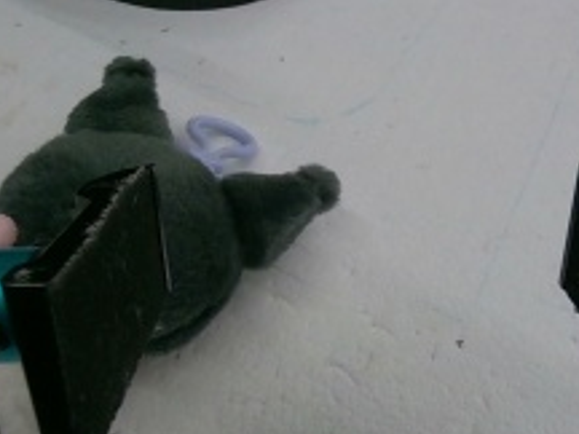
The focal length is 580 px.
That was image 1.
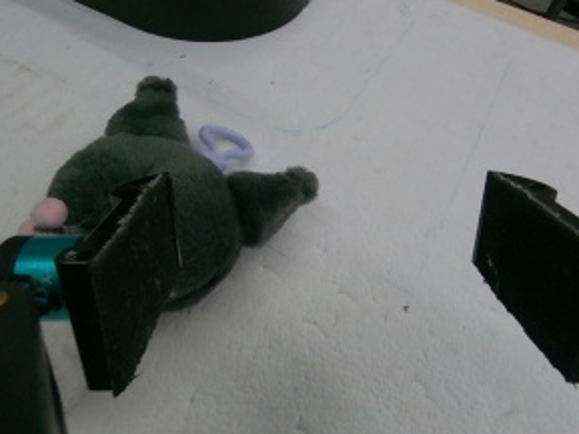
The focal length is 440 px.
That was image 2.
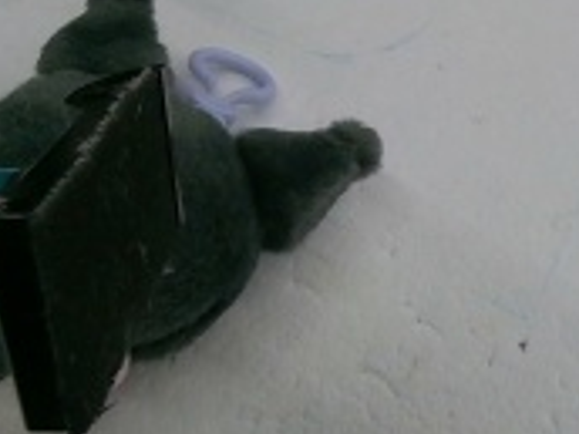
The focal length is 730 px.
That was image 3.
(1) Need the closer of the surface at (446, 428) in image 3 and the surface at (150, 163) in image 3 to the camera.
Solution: Looks like the surface at (150, 163) in image 3.
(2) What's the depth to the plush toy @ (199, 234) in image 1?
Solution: The plush toy @ (199, 234) in image 1 sits about 0.153 m away.
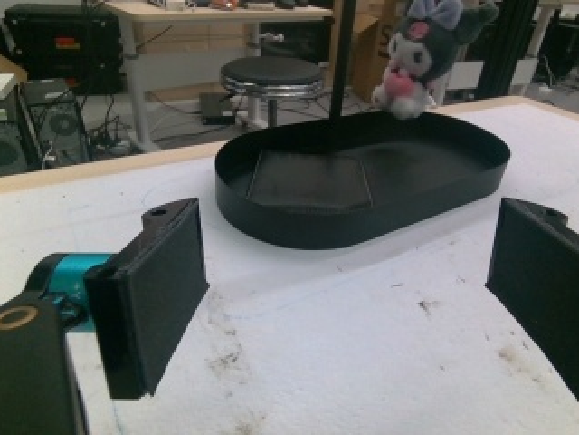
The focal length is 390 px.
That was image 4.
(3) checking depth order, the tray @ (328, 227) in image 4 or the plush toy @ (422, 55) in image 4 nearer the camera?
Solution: Looks like the tray.
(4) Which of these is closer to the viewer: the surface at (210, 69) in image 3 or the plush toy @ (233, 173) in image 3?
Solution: The plush toy @ (233, 173) in image 3 is closer.
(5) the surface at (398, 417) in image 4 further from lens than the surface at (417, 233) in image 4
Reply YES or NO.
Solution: NO.
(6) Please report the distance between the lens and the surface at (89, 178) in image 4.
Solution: The camera is 0.349 m from the surface at (89, 178) in image 4.
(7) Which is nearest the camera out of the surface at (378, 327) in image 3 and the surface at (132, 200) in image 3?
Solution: I'd say the surface at (132, 200) in image 3.
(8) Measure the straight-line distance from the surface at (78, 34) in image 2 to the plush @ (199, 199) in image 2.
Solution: Roughly 0.186 m.
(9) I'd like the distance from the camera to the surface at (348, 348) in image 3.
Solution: Approximately 0.184 m.
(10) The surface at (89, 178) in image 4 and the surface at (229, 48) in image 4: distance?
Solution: Somewhere around 1.649 m.
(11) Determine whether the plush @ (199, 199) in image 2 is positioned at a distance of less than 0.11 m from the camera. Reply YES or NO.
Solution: NO.
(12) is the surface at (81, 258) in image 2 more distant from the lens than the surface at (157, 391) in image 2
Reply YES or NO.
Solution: NO.
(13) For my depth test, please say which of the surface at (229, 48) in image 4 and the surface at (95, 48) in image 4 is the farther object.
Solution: The surface at (95, 48) in image 4 sits farther back.
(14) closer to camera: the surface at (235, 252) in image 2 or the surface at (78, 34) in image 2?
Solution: Going with the surface at (235, 252) in image 2.
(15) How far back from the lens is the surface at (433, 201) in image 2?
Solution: About 0.214 m from the camera.
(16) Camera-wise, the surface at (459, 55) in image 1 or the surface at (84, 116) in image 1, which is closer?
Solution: I'd say the surface at (84, 116) in image 1.
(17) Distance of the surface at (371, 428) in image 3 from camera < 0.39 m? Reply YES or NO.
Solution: YES.
